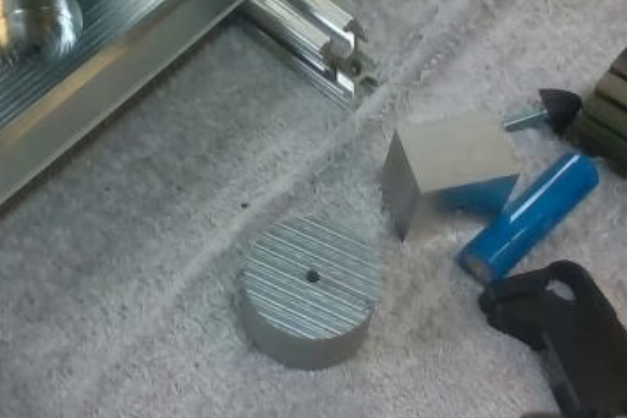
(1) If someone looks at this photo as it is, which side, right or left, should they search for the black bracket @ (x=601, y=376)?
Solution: right
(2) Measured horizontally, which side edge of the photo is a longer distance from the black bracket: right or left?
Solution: left
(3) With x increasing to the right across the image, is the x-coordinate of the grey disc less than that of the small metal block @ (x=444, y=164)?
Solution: yes
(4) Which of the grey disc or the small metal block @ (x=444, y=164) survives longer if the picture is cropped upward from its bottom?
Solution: the small metal block
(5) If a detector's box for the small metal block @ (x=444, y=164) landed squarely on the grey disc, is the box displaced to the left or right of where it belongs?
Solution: left
